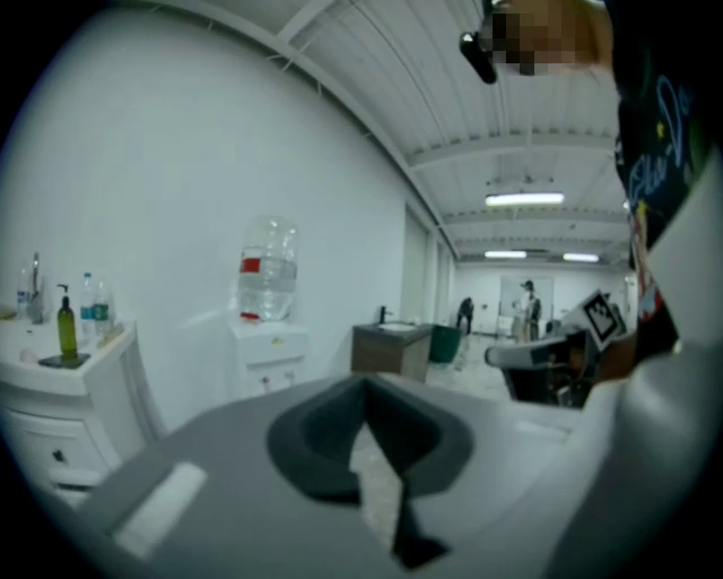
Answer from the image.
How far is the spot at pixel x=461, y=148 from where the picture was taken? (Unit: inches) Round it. It's about 61 inches away.
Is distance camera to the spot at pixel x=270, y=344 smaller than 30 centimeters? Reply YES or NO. NO
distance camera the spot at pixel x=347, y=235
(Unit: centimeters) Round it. 136 centimeters from the camera.
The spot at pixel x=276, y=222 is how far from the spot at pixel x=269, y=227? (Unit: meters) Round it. About 0.04 meters, straight-line.
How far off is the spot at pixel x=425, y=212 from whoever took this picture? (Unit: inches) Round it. It's about 119 inches away.
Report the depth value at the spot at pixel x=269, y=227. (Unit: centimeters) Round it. About 61 centimeters from the camera.
